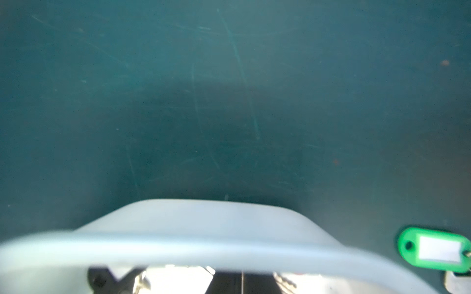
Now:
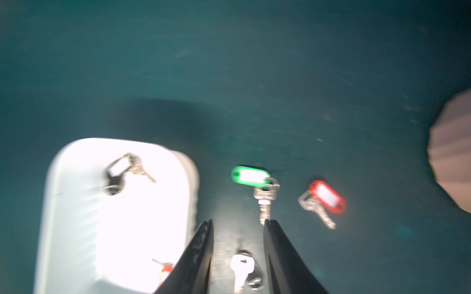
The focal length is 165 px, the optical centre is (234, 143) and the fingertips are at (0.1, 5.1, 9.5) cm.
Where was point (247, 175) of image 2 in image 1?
[430, 248]
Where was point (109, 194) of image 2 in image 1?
out of view
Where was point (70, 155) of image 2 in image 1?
out of view
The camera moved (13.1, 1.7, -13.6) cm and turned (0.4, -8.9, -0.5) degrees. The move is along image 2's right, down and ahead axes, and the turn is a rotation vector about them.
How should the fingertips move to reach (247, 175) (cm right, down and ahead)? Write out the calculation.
Same point in image 1: (430, 248)
Lens distortion: small
Without the rotation = (430, 248) rotated by (-0.4, 8.9, 0.5) degrees = (507, 278)
Shift in x = 507 - 247 = 260 px
Pixels from centre = 507 - 234 = 273 px
Depth = (focal length * move right - pixels from centre * move ahead) / shift = (165 * 13.1 - 273 * (-13.6)) / 260 = (2161.5 - (-3712.8)) / 260 = 5874.3 / 260 = 22.6 cm
Right of the camera ~ 1.8 cm
Down from the camera ~ 4.1 cm
From the fingertips = (right, down, depth) - fingertips = (1.8, 4.1, 22.6) - (0.1, 5.1, 9.5) = (1.7, -1.0, 13.1) cm
Between the fingers? no
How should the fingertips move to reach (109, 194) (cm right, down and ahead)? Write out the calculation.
Same point in image 1: out of view, so can't triangulate
Depth ~ 24.2 cm
Right of the camera ~ -18.4 cm
Down from the camera ~ 7.0 cm
From the fingertips = (right, down, depth) - fingertips = (-18.4, 7.0, 24.2) - (0.1, 5.1, 9.5) = (-18.5, 1.9, 14.7) cm
Between the fingers? no
